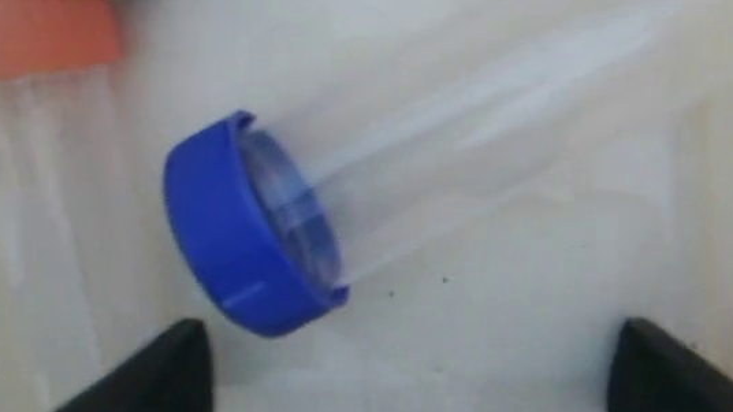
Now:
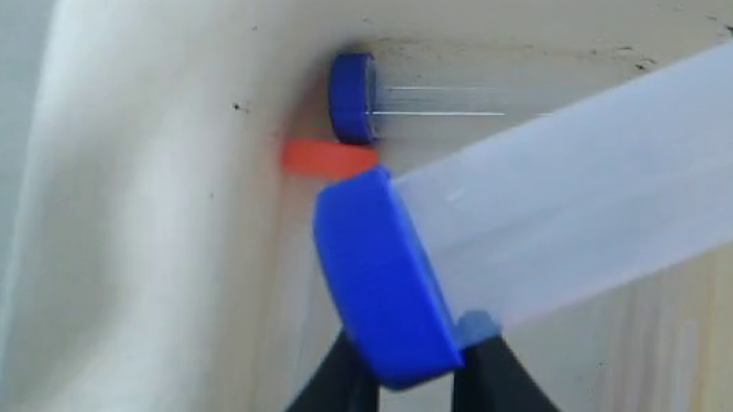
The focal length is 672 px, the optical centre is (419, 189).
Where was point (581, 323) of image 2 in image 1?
[653, 267]
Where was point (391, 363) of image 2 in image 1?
moved
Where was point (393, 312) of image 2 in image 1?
moved
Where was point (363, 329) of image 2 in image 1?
moved
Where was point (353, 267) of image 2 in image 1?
moved
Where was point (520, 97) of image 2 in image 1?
out of view
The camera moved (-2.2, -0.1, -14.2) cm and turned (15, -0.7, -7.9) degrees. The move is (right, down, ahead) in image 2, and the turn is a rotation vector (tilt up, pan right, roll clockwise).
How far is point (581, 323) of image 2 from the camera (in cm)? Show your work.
In image 1: (653, 267)
Lens distortion: small
Corrected for the turn = (653, 267) rotated by (-15, 0.7, 7.9) degrees = (654, 491)
Parallax in y = 491 - 323 = 168 px
Pixels from centre = 491 - 189 = 302 px
Depth = (focal length · move down - pixels from centre · move ahead) / parallax = (672 · (-0.1) - 302 · (-14.2)) / 168 = (-67.2 - (-4288.4)) / 168 = 4221.2 / 168 = 25.1 cm
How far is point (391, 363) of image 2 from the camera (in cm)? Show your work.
In image 1: it moved, so can't triangulate
Estimated depth ≈ 9.6 cm
